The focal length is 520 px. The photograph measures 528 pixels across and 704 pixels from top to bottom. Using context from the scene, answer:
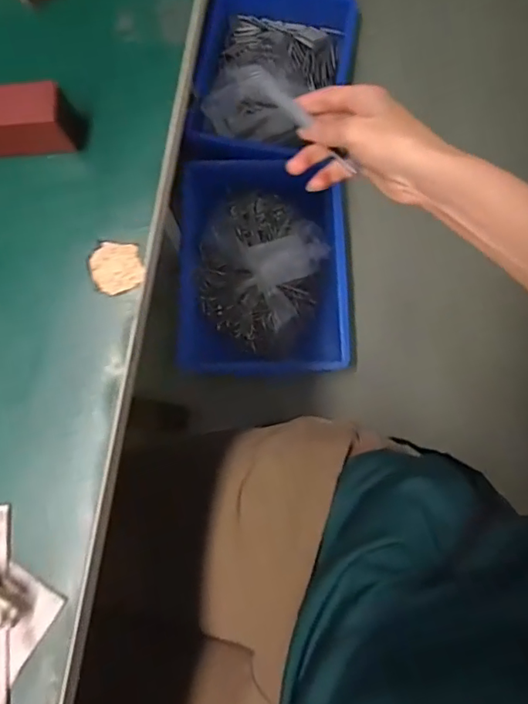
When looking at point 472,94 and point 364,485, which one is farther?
point 472,94

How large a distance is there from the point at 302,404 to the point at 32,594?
78.5 centimetres

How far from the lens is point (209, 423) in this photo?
104.1 cm

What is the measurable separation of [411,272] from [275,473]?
71.2 cm

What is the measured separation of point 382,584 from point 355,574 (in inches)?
0.89

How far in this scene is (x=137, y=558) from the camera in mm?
527

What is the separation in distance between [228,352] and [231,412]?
0.375 ft

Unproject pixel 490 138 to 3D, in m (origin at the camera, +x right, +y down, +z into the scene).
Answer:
(0.671, -0.631, 1.446)

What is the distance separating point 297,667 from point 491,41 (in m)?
1.53

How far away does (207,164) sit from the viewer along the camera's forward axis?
102.8 centimetres

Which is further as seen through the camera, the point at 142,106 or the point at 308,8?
the point at 308,8

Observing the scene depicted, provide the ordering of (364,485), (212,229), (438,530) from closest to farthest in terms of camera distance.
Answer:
(438,530), (364,485), (212,229)

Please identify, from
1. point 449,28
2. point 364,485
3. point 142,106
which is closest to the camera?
point 142,106

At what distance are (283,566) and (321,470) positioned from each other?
3.02 inches

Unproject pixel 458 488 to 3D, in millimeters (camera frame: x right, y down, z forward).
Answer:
(144, 97, 409)

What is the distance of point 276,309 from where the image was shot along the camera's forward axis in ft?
3.40

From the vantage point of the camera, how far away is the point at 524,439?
100.1 centimetres

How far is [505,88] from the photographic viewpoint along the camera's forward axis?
1.34 meters

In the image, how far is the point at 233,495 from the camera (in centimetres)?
46.2

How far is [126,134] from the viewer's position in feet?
1.00

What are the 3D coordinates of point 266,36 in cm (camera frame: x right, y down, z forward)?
(0.7, -74.9, 112.8)

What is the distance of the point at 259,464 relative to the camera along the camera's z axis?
0.47 metres
